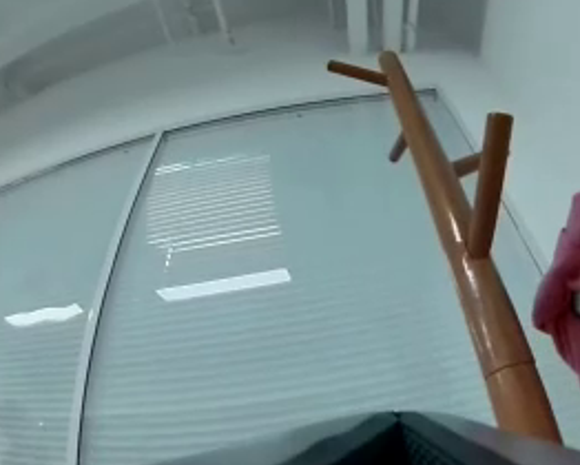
Operator: How far back is the spot at pixel (151,266) relative to the wooden pole at (472,271), as seen by the camera? Measure in cm. No need to be exact.
Robot: about 66 cm
Operator: What's the distance to the spot at pixel (189,162) from the camera position? Measure in cm. No need to be exact.
Robot: about 108 cm
Operator: If I'm looking through this camera, how far away is the spot at pixel (96,368)? Measure in cm. No need to be exact.
Robot: about 71 cm
Operator: Estimate how far from the lens the spot at pixel (510,105) is. Measure in cm. No need to be exact.
Robot: about 97 cm
Operator: Would you say the spot at pixel (333,58) sits under 300 cm away from the camera? Return a boolean.
Robot: true
Operator: Can you measure the wooden pole at (472,271) to the spot at pixel (417,304)? Measure in cm. No need to be exact.
Robot: about 48 cm
Operator: What distance is the spot at pixel (277,251) from the camera at? Measure in cm. No need to be exact.
Robot: about 79 cm
